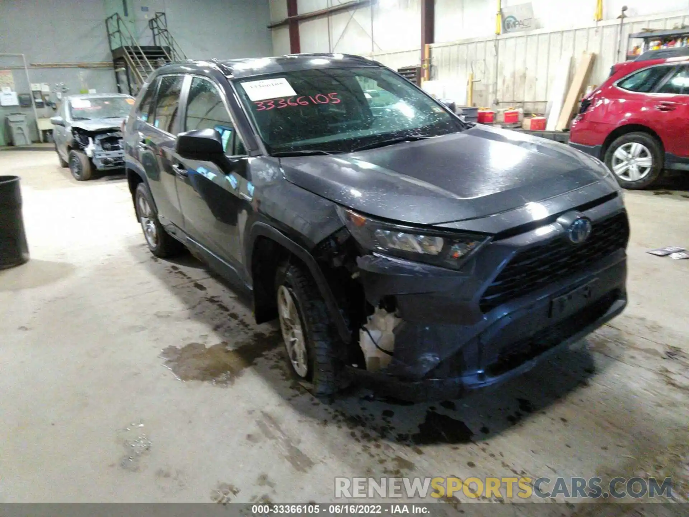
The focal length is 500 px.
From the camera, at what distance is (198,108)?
319 centimetres

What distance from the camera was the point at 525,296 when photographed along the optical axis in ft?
6.36

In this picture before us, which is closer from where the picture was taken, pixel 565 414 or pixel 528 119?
pixel 565 414

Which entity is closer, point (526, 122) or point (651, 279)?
point (651, 279)

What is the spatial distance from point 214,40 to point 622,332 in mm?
19267

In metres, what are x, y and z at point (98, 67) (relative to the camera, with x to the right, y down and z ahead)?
(-8.44, -6.55, 17.09)

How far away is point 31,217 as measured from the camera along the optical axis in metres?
6.66

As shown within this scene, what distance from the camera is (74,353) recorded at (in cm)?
314

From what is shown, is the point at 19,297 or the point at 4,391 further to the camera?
the point at 19,297

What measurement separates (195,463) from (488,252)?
1519mm

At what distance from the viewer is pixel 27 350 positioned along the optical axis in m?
3.22

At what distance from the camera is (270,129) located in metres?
2.62

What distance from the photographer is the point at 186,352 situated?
10.1 feet

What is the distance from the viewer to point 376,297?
189 centimetres

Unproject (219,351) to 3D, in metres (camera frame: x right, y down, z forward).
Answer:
(-0.77, 0.57, 3.05)

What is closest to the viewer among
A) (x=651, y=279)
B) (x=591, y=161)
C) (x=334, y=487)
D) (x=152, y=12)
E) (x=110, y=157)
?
(x=334, y=487)

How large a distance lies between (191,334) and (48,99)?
654 inches

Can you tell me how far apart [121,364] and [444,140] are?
2.28m

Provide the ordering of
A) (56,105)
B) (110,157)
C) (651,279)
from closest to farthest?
(651,279)
(110,157)
(56,105)

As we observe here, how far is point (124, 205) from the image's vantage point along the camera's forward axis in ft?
23.3

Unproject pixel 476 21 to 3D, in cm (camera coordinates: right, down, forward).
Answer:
(306, -551, 1159)

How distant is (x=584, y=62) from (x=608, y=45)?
457 millimetres

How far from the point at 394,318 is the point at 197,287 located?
255cm
